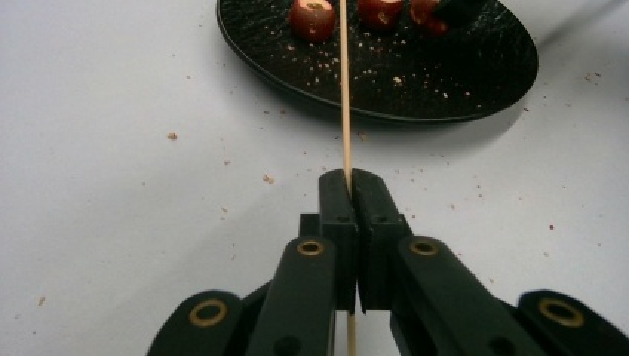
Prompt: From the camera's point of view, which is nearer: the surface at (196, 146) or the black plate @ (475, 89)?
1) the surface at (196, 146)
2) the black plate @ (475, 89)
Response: 1

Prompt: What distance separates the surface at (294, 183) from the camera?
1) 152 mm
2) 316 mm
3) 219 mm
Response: 1

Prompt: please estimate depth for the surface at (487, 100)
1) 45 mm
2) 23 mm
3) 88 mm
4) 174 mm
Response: 4

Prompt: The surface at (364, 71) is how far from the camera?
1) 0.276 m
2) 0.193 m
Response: 2

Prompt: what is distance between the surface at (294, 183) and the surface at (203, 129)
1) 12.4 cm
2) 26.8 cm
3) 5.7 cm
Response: 3

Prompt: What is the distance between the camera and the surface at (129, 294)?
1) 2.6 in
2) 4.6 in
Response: 2

